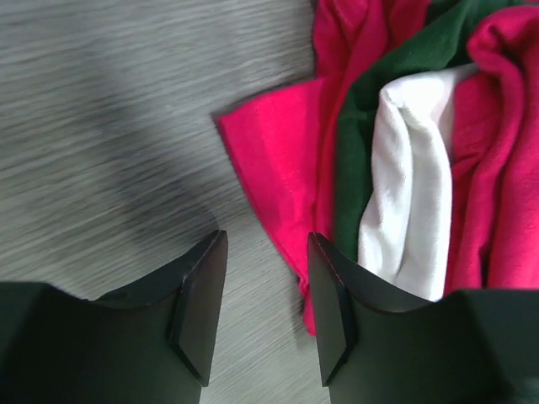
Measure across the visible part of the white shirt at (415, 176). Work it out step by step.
Physical size ≈ 3.0 cm
Opposite edges: (372, 170), (450, 182)
Apparent size = √((450 − 372)² + (182 − 170)²) = 79 px
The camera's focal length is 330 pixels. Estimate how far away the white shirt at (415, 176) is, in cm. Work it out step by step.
Distance from the camera = focal length × physical size ÷ apparent size = 330 × 3.0 ÷ 79 = 12.5 cm
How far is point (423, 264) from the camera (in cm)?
14.1
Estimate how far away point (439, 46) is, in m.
0.105
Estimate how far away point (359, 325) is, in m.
0.066
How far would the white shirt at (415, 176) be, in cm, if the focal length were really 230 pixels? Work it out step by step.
Distance from the camera = focal length × physical size ÷ apparent size = 230 × 3.0 ÷ 79 = 8.7 cm
